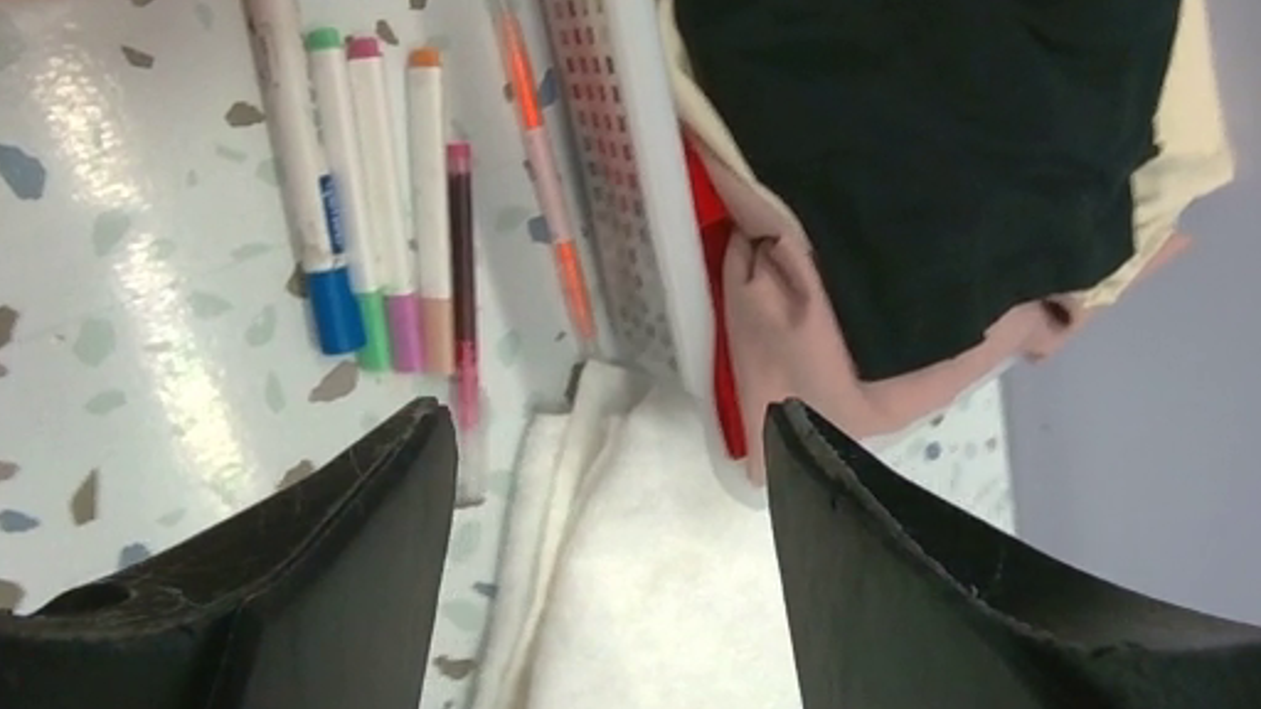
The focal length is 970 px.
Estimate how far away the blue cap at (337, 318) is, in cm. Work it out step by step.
True size ≈ 3.0 cm
Endpoints: (327, 272), (345, 354)
Size in pixels = √((345 - 327)² + (354 - 272)²) = 84 px
Distance = focal length · true size / size in pixels = 970 · 3.0 / 84 = 34.6 cm
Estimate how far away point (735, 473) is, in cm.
33.4
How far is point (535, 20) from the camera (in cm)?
38.8
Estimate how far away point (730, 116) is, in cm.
32.0
